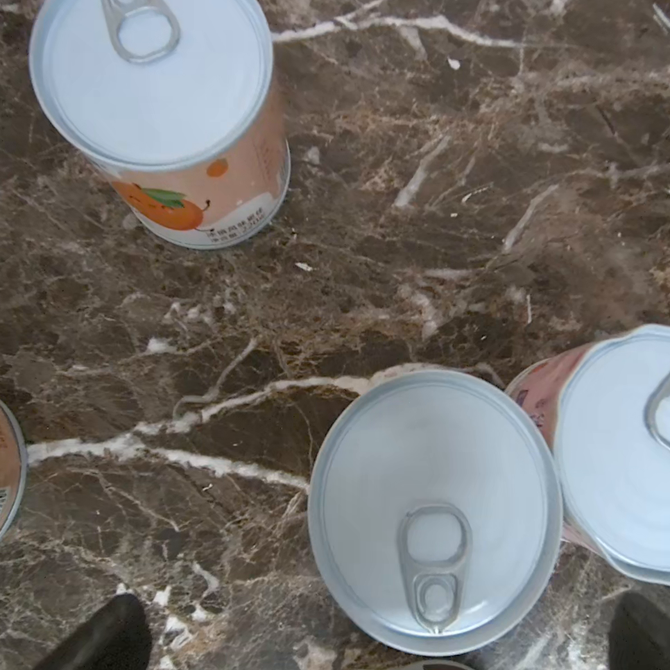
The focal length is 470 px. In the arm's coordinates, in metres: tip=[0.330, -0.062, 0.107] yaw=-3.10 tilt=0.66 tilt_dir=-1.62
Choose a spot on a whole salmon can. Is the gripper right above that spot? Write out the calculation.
Whole salmon can: pixel (653, 414)
Where the gripper would land: (361, 577)
Error right in the image ≈ 0.092 m
Error up in the image ≈ 0.043 m
Image right, in the arm's axes = (cos(yaw), sin(yaw)) = (cos(-3.10), sin(-3.10)) = (-0.999, -0.042)
Image up, in the arm's axes = (-sin(yaw), cos(yaw)) = (0.042, -0.999)
Move = error right × image right + error up × image up = 0.092 × (-0.999, -0.042) + 0.043 × (0.042, -0.999) = (-0.090, -0.047) m
Target = tip + move = (0.330, -0.062) + (-0.090, -0.047) = (0.240, -0.109) m
Distance to move = √((-0.090)² + (-0.047)²) = 0.102 m
Lined up (within 0.02 m)? 0.102 ≥ 0.02, so no
